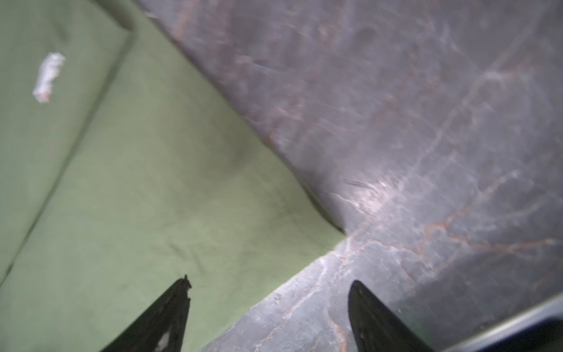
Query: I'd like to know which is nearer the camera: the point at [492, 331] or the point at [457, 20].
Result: The closer one is the point at [457, 20].
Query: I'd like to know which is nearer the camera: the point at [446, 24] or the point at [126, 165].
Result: The closer one is the point at [446, 24].
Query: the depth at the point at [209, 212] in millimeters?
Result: Around 157 mm.
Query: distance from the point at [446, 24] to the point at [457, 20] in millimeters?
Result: My estimate is 5 mm.
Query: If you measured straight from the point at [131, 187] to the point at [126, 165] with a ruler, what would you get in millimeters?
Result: Best guess: 17 mm.
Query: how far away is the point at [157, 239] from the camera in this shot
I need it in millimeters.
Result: Estimated at 172 mm.
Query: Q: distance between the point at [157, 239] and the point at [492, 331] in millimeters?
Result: About 258 mm, straight-line.
